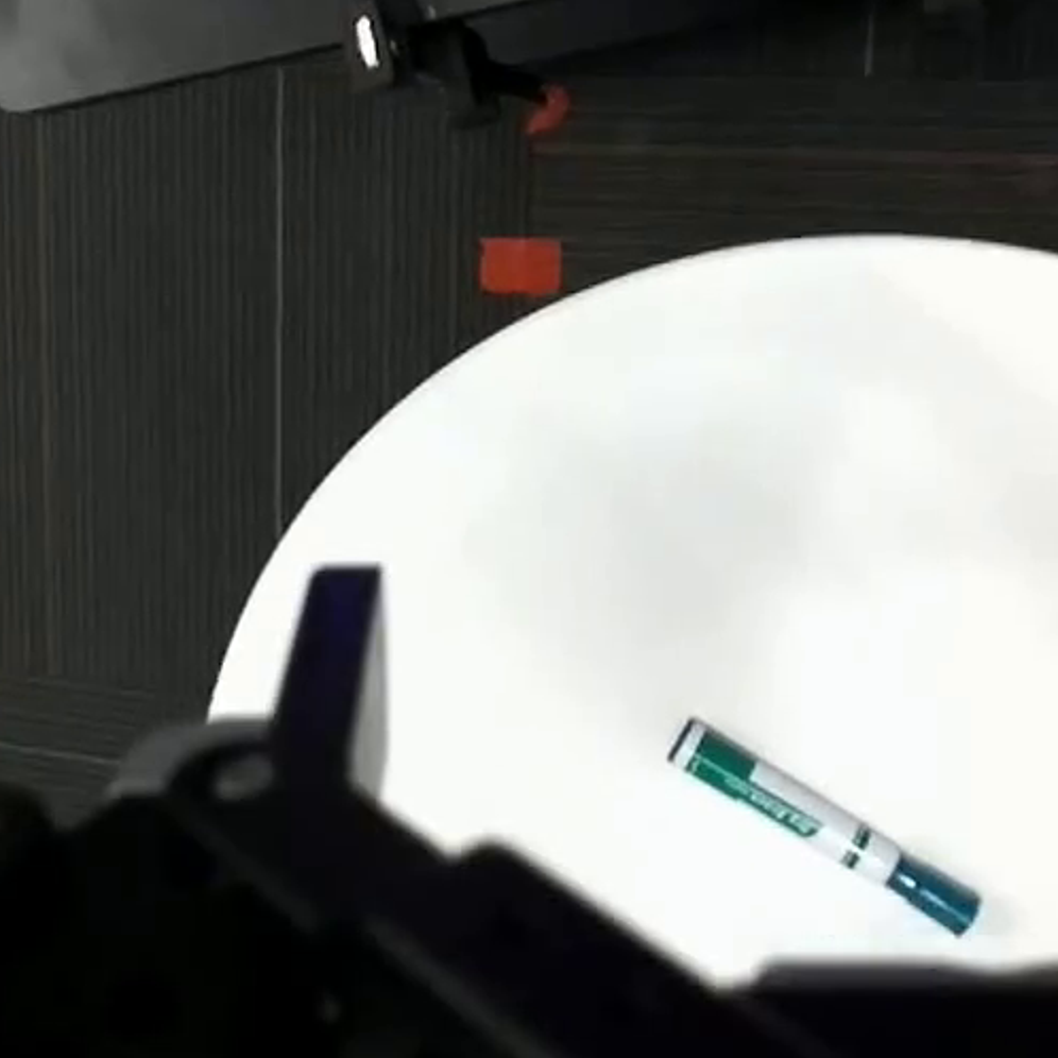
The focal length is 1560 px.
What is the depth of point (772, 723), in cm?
62.7
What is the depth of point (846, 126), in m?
1.227
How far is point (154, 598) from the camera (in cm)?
144.1
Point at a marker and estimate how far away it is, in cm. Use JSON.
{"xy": [708, 757], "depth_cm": 63.5}
